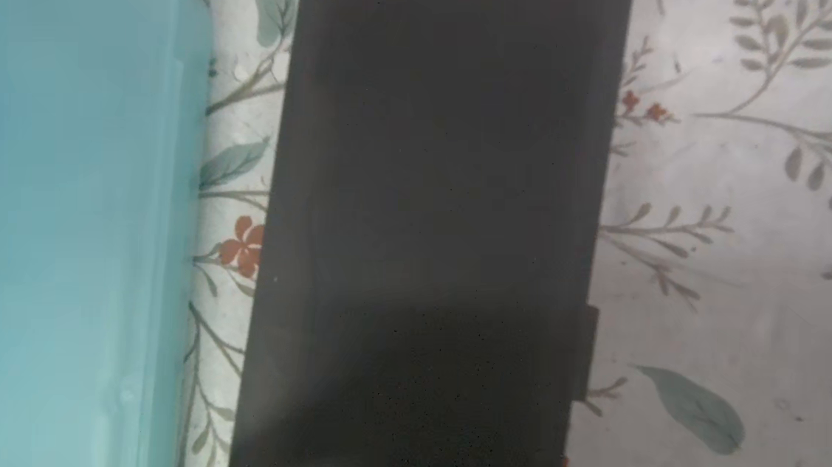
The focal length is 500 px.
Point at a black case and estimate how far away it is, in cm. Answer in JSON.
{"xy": [438, 217], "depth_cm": 11.4}
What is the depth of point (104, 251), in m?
0.128
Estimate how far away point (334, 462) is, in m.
0.116
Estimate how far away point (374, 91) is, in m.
0.117
